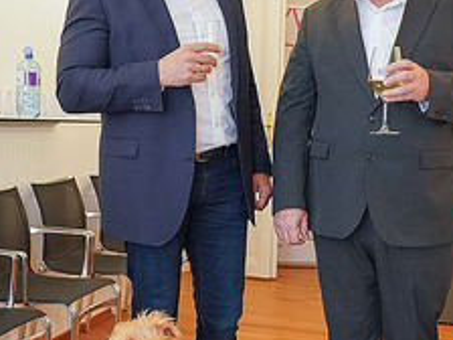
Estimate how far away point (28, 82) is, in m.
2.715
